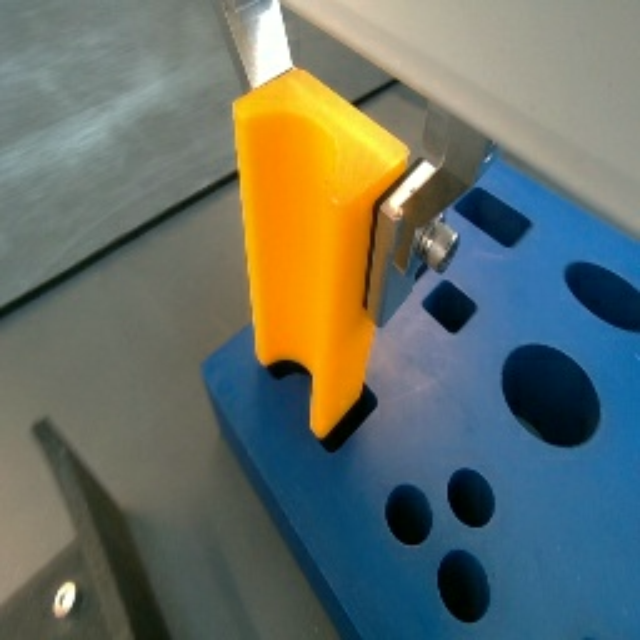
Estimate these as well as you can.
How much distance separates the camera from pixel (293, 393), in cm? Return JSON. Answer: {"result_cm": 18.7}
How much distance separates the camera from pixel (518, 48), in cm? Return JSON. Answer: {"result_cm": 6.2}
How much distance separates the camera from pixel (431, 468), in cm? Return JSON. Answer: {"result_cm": 16.5}
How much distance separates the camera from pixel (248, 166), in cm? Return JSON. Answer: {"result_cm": 13.1}
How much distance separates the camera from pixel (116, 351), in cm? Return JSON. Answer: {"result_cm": 26.8}
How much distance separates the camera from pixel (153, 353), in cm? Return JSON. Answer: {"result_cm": 26.6}
